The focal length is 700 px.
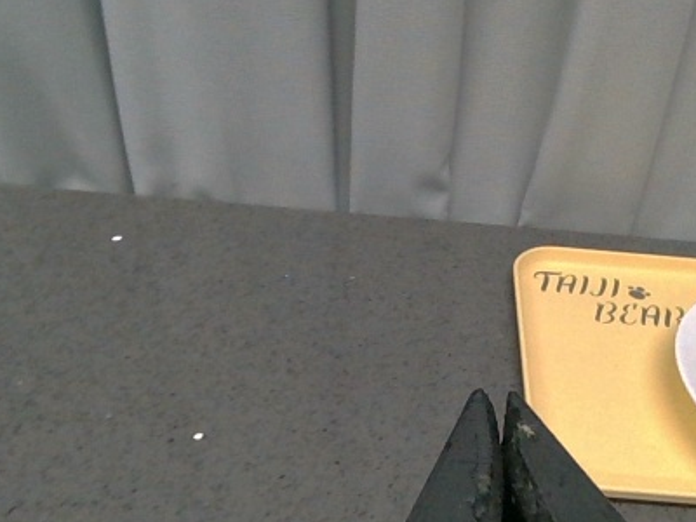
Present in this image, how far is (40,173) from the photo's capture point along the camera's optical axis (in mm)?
630

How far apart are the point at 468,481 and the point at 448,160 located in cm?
50.5

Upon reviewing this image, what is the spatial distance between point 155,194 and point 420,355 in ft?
0.980

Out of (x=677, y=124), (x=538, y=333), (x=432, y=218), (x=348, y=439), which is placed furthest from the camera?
(x=432, y=218)

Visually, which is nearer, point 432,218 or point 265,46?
point 265,46

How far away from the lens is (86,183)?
63.4 centimetres

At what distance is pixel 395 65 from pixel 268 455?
11.46 inches

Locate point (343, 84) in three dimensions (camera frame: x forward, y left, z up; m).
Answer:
(0.547, 0.002, 0.137)

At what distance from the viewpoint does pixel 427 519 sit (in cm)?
7.0

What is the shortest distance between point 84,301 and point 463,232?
0.965 ft

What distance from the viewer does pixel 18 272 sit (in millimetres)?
530

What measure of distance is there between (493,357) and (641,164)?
0.715ft

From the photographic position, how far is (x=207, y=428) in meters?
0.401

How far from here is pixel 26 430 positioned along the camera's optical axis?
0.403 meters

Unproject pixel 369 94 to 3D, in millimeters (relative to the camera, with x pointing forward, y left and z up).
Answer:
(528, -17, 125)

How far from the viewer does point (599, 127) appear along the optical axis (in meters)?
0.523

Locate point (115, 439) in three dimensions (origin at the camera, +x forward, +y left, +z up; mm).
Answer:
(396, 128, -99)

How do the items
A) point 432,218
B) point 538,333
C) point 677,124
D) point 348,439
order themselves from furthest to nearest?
1. point 432,218
2. point 677,124
3. point 538,333
4. point 348,439

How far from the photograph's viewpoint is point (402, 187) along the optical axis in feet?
1.898

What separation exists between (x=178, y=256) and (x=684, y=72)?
40.6 cm

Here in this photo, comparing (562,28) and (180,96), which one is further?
(180,96)

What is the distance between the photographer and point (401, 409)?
41.1cm

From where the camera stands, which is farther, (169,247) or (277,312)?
(169,247)
